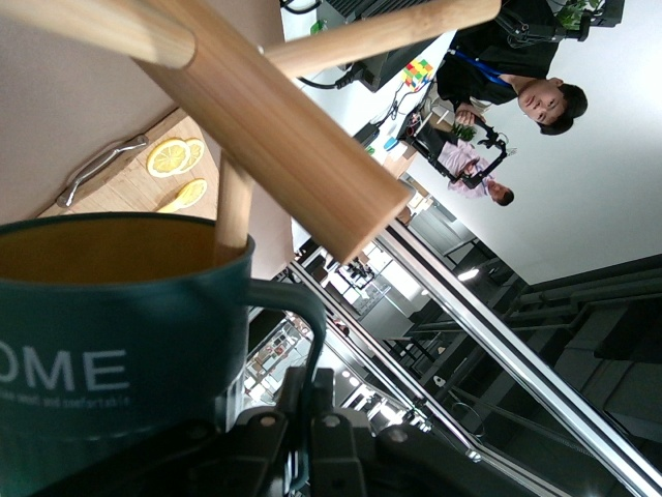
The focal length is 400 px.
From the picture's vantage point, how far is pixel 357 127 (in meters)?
1.153

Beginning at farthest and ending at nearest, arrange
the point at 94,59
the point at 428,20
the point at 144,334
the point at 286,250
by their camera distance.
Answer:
the point at 286,250 → the point at 94,59 → the point at 428,20 → the point at 144,334

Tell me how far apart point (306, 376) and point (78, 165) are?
1.337ft

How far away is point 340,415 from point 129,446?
58 mm

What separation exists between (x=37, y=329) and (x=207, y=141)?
20.13 inches

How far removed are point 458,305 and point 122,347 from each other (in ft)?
1.867

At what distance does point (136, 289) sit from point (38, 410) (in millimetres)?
37

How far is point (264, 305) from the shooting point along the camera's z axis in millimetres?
115

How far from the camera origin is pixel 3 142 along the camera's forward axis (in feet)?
1.101

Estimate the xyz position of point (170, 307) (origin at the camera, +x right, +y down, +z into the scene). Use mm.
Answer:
(-38, 12, 92)

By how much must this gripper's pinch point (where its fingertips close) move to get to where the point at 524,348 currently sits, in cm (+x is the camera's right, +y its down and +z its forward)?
(29.5, 8.0, 43.1)

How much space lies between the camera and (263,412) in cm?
12.3

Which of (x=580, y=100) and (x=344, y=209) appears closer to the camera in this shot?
(x=344, y=209)

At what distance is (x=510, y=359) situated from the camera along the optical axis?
0.593m

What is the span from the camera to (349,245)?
9.3cm

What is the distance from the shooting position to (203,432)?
11.1cm

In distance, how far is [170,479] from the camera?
0.099m

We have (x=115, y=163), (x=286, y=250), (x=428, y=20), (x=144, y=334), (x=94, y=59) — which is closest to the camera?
(x=144, y=334)

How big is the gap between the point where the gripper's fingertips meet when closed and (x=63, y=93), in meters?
0.350

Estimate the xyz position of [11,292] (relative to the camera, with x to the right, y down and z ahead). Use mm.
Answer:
(-64, 8, 79)

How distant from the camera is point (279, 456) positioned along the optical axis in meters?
0.108

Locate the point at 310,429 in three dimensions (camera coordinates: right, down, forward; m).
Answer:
(-0.007, 0.051, 0.116)

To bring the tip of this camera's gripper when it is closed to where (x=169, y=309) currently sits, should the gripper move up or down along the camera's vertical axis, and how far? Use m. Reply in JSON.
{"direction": "up", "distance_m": 0.049}

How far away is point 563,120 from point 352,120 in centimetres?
114.8

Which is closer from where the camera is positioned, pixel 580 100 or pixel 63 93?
pixel 63 93

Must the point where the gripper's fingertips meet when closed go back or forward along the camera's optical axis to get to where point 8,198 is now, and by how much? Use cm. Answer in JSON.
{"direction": "forward", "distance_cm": 21.7}

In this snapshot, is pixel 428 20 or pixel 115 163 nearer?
pixel 428 20
